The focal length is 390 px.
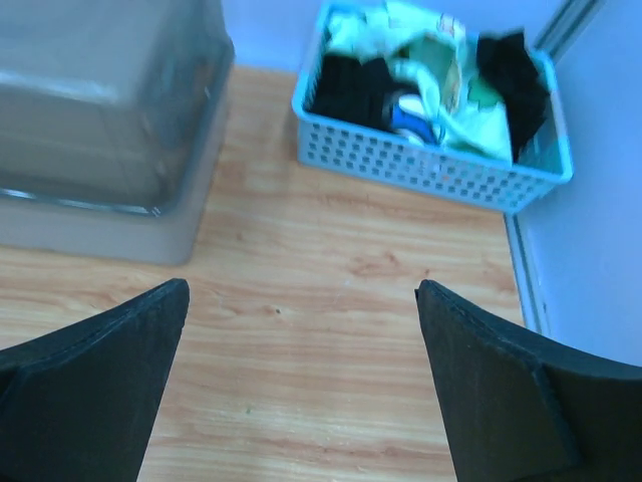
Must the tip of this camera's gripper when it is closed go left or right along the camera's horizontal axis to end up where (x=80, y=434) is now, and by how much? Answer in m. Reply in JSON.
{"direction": "left", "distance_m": 0.045}

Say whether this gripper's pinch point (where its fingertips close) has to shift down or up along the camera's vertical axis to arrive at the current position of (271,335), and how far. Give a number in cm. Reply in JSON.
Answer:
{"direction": "down", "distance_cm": 6.9}

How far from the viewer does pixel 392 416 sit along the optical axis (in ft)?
1.113

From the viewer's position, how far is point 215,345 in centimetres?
34.5

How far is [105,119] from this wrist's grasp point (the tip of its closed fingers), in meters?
0.160

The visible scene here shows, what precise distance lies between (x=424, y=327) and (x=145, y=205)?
19.7cm

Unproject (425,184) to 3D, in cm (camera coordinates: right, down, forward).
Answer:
(12.2, -6.1, 44.1)

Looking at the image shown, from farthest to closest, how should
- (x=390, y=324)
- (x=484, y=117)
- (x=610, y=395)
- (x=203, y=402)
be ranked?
1. (x=484, y=117)
2. (x=390, y=324)
3. (x=203, y=402)
4. (x=610, y=395)

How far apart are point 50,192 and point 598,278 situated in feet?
1.588

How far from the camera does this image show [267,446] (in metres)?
0.314

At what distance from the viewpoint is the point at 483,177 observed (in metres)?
0.410

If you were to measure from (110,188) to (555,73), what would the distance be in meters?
0.527

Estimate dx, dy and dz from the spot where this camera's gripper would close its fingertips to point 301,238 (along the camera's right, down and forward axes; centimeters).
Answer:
(-1.1, -2.0, 25.9)

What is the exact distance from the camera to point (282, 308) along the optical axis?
1.213 ft

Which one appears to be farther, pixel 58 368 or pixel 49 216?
pixel 49 216

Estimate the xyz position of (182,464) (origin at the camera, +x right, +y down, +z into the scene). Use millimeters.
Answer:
(-105, 175, 299)

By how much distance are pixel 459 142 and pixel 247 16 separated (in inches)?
12.48

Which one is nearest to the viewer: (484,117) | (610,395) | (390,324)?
(610,395)

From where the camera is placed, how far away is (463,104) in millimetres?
416

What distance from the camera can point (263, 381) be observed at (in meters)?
0.337

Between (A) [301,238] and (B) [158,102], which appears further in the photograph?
(A) [301,238]

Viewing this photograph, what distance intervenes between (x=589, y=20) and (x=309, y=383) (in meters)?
0.504

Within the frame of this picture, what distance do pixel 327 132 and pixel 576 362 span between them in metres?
0.351

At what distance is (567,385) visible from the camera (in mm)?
62

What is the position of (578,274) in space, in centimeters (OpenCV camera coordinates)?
(28.1, 3.9, 41.8)

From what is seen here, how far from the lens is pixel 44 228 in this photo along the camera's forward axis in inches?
12.01
